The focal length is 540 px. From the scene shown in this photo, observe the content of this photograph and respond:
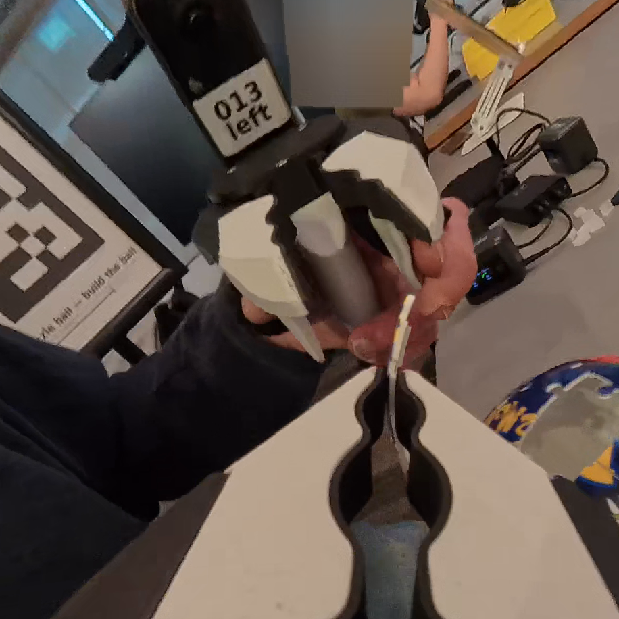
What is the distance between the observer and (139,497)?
17.56 inches

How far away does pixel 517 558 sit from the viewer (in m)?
0.070

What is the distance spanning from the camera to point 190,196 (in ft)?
13.243

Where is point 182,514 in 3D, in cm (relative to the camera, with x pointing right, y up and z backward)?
(-2.0, -3.3, -8.5)

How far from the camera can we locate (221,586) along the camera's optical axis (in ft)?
0.232

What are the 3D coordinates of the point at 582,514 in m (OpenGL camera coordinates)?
(0.044, -0.033, -0.077)

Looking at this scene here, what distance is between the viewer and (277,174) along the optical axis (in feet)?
0.863

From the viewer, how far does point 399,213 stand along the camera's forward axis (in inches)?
7.44

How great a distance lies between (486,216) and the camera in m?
0.883

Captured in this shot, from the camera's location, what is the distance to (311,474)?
93mm

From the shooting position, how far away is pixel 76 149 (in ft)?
17.999
